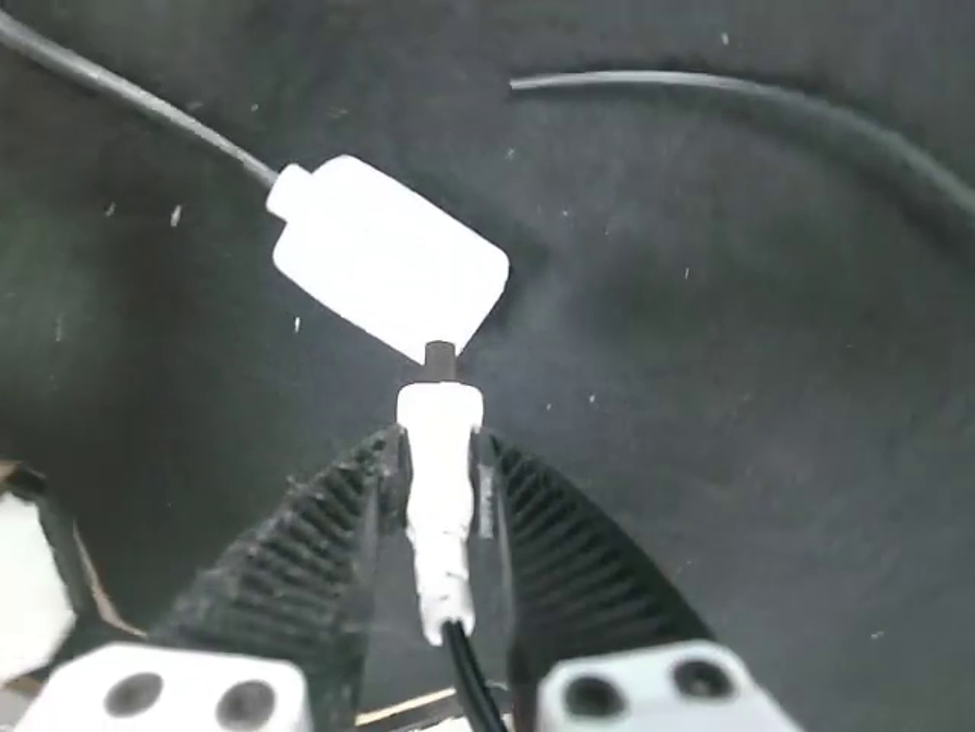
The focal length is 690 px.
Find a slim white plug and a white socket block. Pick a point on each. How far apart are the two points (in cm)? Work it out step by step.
Slim white plug: at (437, 519), depth ≈ 12.3 cm
White socket block: at (387, 258), depth ≈ 15.7 cm
Difference in the image plane ≈ 5.3 cm
Depth difference = 15.7 - 12.3 = 3.4 cm
Distance = √(difference in the image plane² + depth difference²) = √(5.3² + 3.4²) = 6.3 cm
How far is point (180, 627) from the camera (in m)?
0.08
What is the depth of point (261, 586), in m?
0.09
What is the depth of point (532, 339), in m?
0.18
